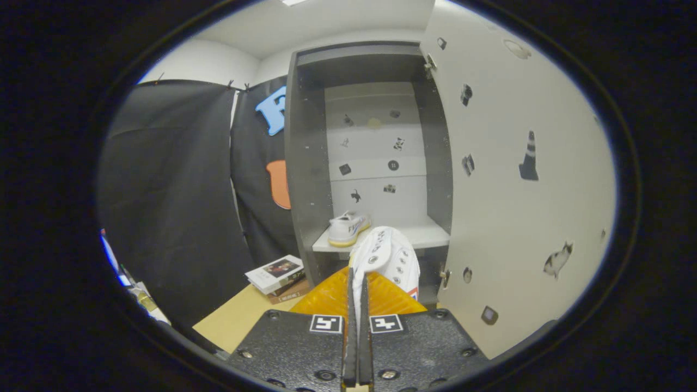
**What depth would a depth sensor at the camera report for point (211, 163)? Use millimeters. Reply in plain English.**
Maybe 716mm.

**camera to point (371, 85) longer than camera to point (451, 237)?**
Yes

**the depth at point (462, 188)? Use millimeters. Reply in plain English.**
I'd say 311mm.

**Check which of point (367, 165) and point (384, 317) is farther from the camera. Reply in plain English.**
Point (367, 165) lies farther out.

